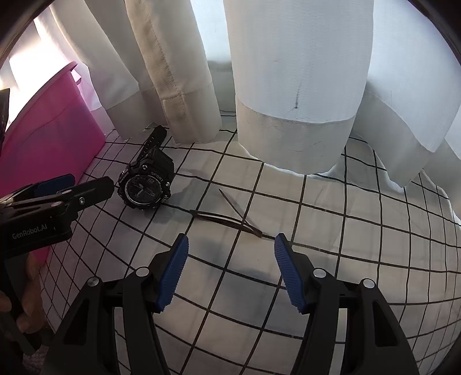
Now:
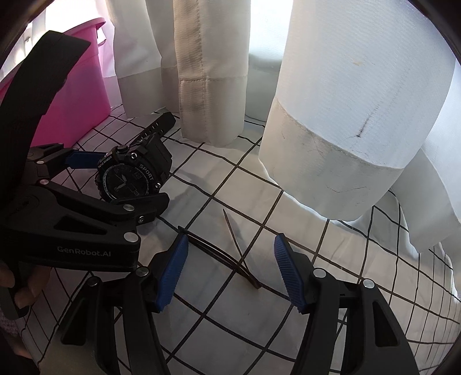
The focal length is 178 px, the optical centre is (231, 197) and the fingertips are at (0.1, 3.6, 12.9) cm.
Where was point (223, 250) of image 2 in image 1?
[228, 215]
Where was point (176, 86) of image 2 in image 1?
[159, 104]
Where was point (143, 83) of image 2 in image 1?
[129, 107]
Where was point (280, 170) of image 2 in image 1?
[255, 148]
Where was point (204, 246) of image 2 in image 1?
[213, 218]
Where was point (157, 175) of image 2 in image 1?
[165, 177]
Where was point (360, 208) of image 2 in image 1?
[325, 160]
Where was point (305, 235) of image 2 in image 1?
[288, 191]
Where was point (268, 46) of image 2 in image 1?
[223, 50]
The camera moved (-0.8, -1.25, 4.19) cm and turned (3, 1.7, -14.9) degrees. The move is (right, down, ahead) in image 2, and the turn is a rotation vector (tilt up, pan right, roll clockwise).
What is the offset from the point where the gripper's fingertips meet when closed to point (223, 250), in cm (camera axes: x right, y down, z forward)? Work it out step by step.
In image 1: (228, 215)
Lens distortion: small
With the camera's turn undone = (228, 215) rotated by (-3, -1.7, 14.9) degrees = (217, 222)
Shift in y = 222 - 250 = -28 px
Pixels from centre = 222 - 197 = 25 px
Depth = (focal length * move down - pixels from centre * move ahead) / shift = (178 * (-1.25) - 25 * 4.19) / (-28) = (-222.5 - 104.75) / (-28) = -327.25 / (-28) = 11.7 cm
Right of the camera = (x - centre x) * depth / focal length = (223 - 231) * 11.7 / 178 = -0.5 cm
Down from the camera = (y - centre y) * depth / focal length = (250 - 197) * 11.7 / 178 = 3.5 cm
From the fingertips = (right, down, depth) - fingertips = (-0.5, 3.5, 11.7) - (0.1, 3.6, 12.9) = (-0.6, -0.1, -1.2) cm
Between the fingers? yes
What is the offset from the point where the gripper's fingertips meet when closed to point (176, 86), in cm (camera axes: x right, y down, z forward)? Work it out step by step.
In image 1: (159, 104)
Lens distortion: too large to triangulate
Depth: about 18.3 cm
Right of the camera: about -6.9 cm
Down from the camera: about -13.8 cm
From the fingertips = (right, down, depth) - fingertips = (-6.9, -13.8, 18.3) - (0.1, 3.6, 12.9) = (-7.0, -17.4, 5.4) cm
Between the fingers? no
